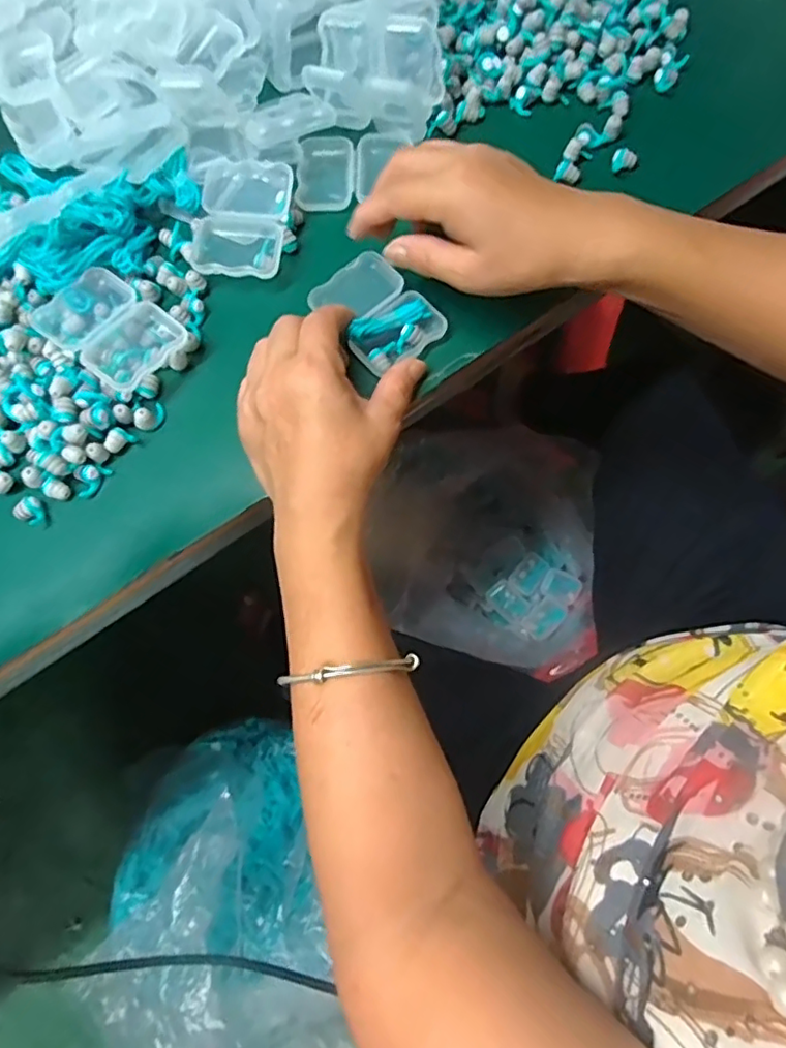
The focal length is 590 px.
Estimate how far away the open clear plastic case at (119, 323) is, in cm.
35.4
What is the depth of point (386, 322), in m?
0.353
